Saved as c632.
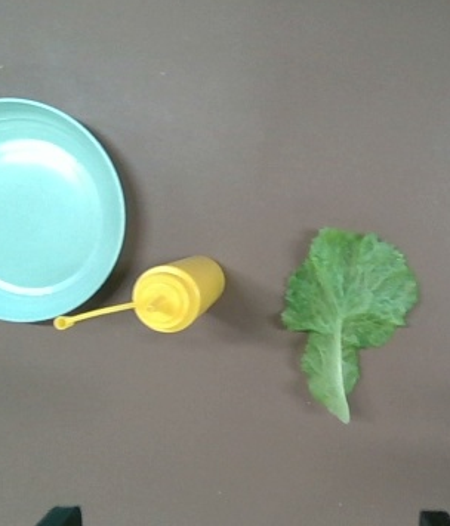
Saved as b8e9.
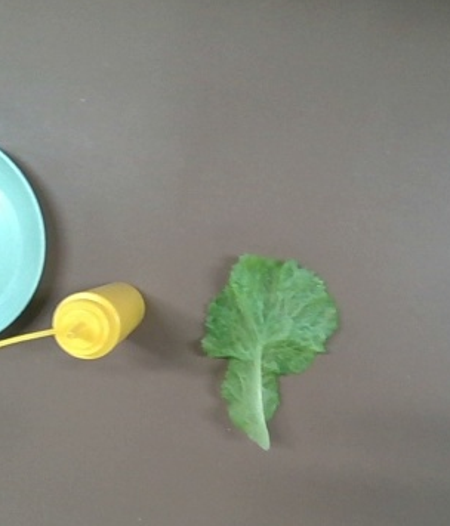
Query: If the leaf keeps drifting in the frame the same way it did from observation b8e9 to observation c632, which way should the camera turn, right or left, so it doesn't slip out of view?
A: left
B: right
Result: B
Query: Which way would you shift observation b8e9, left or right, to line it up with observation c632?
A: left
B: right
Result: B
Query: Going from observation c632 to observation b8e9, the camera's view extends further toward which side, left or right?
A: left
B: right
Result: B
